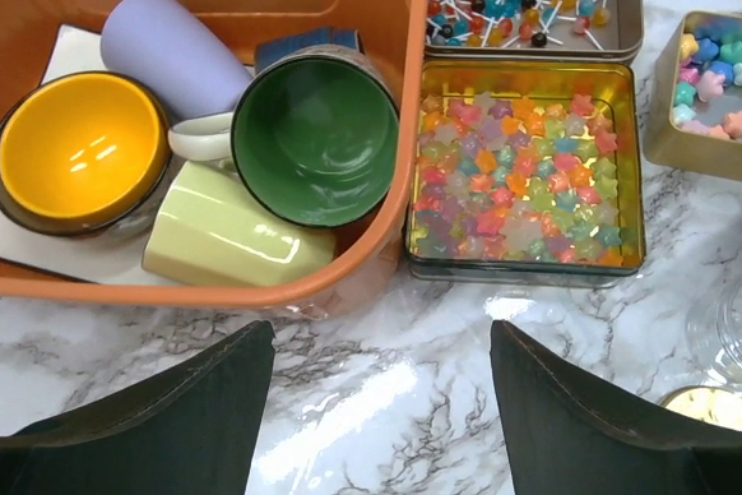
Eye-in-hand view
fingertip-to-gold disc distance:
320 mm
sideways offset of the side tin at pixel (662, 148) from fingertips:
Right by 220 mm
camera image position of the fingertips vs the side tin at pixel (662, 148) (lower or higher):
Lower
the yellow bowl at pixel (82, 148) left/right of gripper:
Left
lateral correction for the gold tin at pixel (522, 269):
Right
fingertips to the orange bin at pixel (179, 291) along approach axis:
63 mm
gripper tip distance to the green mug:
273 mm
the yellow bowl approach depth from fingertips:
226 mm
